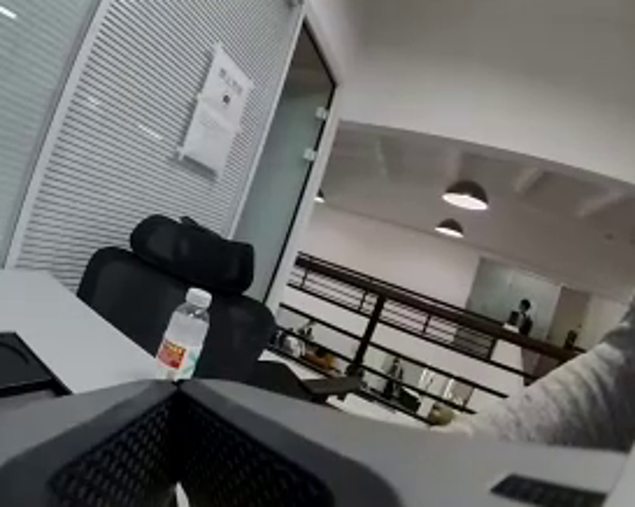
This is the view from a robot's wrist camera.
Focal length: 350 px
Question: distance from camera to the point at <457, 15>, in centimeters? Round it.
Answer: 268

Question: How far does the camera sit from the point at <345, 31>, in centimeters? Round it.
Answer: 235

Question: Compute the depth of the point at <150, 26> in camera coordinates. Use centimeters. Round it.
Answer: 87

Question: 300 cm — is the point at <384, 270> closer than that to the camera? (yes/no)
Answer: no

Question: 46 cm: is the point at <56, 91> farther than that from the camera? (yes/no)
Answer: yes

